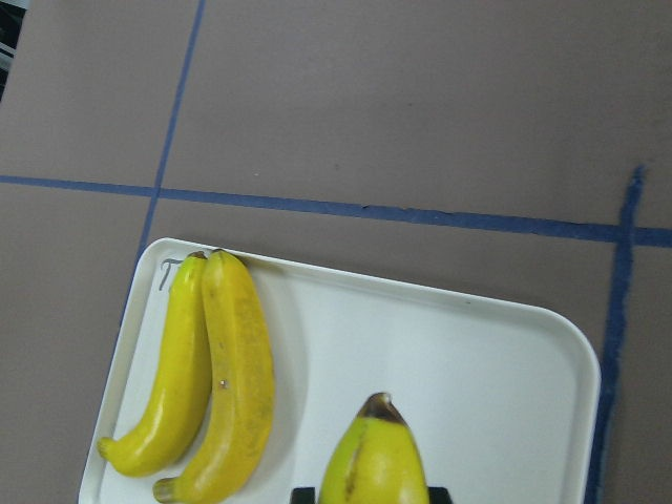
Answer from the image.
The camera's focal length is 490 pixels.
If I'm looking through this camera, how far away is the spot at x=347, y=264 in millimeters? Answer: 353mm
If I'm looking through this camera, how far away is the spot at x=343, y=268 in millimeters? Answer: 353mm
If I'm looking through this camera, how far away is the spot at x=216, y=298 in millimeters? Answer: 362mm
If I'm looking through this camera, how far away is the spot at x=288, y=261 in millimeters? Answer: 367mm
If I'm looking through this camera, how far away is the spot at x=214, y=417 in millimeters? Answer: 341mm
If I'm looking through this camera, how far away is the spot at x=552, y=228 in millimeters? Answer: 284mm
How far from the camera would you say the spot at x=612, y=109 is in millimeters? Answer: 281mm
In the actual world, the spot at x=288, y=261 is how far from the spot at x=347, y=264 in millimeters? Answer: 46mm
